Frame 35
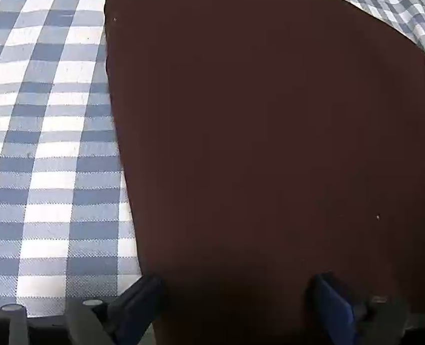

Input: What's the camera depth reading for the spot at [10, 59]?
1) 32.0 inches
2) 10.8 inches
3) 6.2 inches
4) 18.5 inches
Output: 2) 10.8 inches
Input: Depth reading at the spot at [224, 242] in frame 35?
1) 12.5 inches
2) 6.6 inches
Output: 2) 6.6 inches
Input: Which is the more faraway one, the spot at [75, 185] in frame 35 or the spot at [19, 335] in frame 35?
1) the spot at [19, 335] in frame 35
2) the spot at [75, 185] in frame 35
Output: 2) the spot at [75, 185] in frame 35
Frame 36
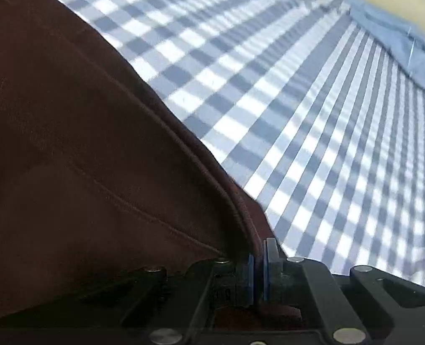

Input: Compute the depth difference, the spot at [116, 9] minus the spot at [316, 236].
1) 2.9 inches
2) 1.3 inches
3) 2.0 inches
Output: 1) 2.9 inches
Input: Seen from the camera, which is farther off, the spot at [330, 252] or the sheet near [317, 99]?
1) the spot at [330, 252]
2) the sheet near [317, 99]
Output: 2) the sheet near [317, 99]
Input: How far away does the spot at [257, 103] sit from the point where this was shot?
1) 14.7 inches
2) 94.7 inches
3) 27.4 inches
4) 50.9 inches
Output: 1) 14.7 inches
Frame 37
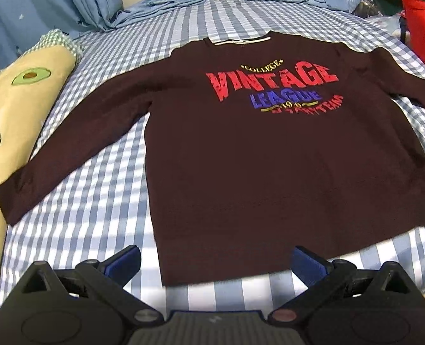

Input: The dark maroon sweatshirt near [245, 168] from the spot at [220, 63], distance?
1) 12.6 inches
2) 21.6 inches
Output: 1) 12.6 inches
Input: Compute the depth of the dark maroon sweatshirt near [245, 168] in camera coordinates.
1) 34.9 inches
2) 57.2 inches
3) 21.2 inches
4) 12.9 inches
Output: 4) 12.9 inches
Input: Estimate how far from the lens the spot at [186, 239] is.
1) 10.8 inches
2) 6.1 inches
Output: 1) 10.8 inches
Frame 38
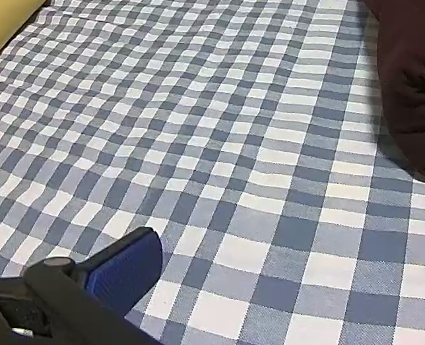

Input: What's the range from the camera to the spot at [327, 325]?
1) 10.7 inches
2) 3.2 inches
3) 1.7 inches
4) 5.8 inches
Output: 1) 10.7 inches
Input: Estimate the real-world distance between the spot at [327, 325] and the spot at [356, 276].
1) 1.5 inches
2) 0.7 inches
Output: 1) 1.5 inches
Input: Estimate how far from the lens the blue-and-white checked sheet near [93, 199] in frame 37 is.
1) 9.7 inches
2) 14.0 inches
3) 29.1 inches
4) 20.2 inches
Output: 2) 14.0 inches
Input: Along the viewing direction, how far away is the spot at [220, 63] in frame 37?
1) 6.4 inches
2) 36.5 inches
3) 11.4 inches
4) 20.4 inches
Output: 4) 20.4 inches
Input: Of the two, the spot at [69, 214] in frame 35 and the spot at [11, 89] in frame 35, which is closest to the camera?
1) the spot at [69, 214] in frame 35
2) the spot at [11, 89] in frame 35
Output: 1) the spot at [69, 214] in frame 35
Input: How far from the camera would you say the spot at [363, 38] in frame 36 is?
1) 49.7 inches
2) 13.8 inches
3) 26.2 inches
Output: 3) 26.2 inches
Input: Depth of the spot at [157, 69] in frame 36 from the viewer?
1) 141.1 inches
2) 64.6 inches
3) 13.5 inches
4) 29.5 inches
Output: 3) 13.5 inches
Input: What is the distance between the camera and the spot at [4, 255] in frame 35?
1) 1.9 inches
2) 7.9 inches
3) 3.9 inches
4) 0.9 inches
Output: 2) 7.9 inches
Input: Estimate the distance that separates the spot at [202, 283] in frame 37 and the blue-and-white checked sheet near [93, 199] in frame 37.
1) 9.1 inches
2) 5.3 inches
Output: 1) 9.1 inches
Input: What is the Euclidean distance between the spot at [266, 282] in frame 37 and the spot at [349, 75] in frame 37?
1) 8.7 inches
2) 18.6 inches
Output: 2) 18.6 inches
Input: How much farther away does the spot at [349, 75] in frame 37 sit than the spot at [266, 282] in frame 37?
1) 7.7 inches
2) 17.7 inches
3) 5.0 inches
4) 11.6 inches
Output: 1) 7.7 inches
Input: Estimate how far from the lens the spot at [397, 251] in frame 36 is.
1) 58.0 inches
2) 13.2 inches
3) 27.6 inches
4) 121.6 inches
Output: 2) 13.2 inches
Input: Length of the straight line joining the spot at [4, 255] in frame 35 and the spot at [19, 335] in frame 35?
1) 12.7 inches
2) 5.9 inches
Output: 2) 5.9 inches
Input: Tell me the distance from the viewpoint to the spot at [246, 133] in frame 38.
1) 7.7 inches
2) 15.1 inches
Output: 2) 15.1 inches
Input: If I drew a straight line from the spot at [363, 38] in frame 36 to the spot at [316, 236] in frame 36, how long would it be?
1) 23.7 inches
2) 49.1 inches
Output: 1) 23.7 inches
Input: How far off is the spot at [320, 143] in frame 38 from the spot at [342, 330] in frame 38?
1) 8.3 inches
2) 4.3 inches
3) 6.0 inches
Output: 3) 6.0 inches
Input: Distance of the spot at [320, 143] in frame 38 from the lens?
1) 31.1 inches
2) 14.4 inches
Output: 2) 14.4 inches
